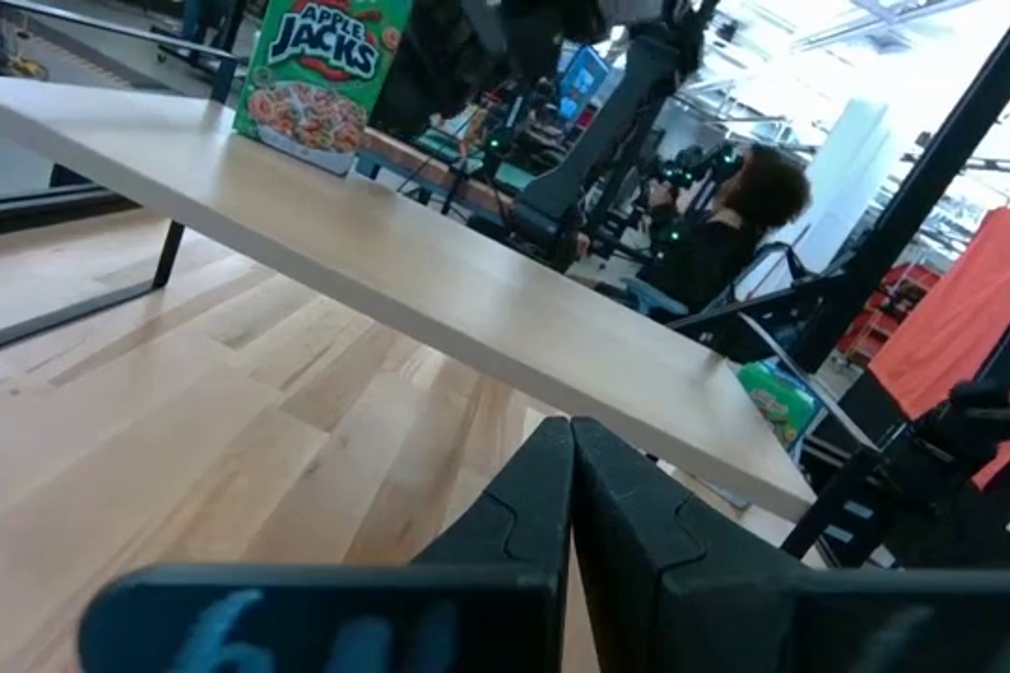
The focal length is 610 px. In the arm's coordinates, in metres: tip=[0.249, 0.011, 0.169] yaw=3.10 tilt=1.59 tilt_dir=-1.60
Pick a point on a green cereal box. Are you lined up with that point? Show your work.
Green cereal box: pixel (326, 45)
Spot straight below the gripper: below the image
Gap right in the image ≈ -0.157 m
Gap up in the image ≈ 0.291 m
Image right, in the arm's axes = (cos(yaw), sin(yaw)) = (cos(3.10), sin(3.10)) = (-0.999, 0.042)
Image up, in the arm's axes = (-sin(yaw), cos(yaw)) = (-0.042, -0.999)
Move = gap right · image right + gap up · image up = -0.157 · (-0.999, 0.042) + 0.291 · (-0.042, -0.999) = (0.145, -0.297) m
Target = tip + move = (0.249, 0.011) + (0.145, -0.297) = (0.394, -0.286) m
Length of the move = √(0.145² + (-0.297)²) = 0.331 m
Lined up (within 0.02 m)? 0.331 ≥ 0.02, so no
